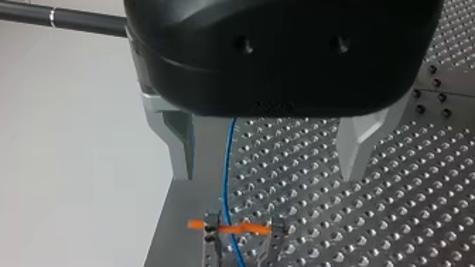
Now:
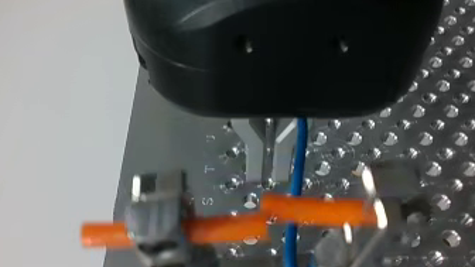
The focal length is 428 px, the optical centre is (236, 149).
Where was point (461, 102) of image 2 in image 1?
[390, 220]
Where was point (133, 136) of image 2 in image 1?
[167, 208]
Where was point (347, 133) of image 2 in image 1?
[309, 228]
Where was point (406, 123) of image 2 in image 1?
[350, 228]
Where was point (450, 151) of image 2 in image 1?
[376, 251]
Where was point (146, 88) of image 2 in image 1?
[180, 177]
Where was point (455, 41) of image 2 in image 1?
[395, 178]
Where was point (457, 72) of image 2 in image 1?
[391, 199]
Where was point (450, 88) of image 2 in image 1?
[384, 209]
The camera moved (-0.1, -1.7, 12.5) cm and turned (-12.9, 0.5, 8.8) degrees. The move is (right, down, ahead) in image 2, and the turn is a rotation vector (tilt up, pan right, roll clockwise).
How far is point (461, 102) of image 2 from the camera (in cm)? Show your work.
Same point in image 1: (390, 220)
Lens distortion: small
Corrected for the turn = (390, 220) rotated by (12.9, -0.5, -8.8) degrees = (387, 99)
Parallax in x = 387 - 461 = -74 px
Pixels from centre = 387 - 236 = 151 px
Depth = (focal length · move right - pixels from centre · move ahead) / parallax = (428 · (-0.1) - 151 · 12.5) / (-74) = (-42.8 - 1887.5) / (-74) = -1930.3 / (-74) = 26.1 cm
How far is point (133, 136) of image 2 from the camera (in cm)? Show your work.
Same point in image 1: (167, 208)
Lens distortion: small
Corrected for the turn = (167, 208) rotated by (12.9, -0.5, -8.8) degrees = (166, 122)
Parallax in x = 166 - 133 = 33 px
Pixels from centre = 166 - 236 = -70 px
Depth = (focal length · move right - pixels from centre · move ahead) / parallax = (428 · (-0.1) - (-70) · 12.5) / 33 = (-42.8 - (-875)) / 33 = 832.2 / 33 = 25.2 cm
